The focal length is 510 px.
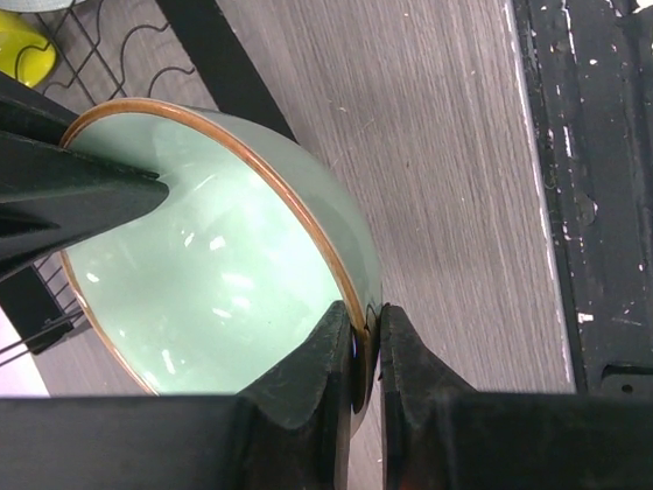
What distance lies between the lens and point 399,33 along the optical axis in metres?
0.30

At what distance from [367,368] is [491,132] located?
20.9 cm

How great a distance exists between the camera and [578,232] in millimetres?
281

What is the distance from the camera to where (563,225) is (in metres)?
0.28

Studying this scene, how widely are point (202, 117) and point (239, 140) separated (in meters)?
0.01

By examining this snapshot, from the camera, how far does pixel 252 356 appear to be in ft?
0.63

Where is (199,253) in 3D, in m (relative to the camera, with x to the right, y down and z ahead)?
(-0.047, 0.003, 0.192)

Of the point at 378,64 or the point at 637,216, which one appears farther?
the point at 378,64

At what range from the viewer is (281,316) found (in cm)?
18.7

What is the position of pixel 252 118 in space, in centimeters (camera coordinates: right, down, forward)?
(-4.5, -7.8, 31.5)

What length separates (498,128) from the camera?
28.7 cm

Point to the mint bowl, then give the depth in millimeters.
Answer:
(217, 278), 194 millimeters

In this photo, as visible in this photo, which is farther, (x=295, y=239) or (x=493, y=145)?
(x=493, y=145)

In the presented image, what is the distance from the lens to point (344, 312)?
0.408ft

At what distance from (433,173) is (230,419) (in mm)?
295

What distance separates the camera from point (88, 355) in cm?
64.2

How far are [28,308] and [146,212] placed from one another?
1.538ft
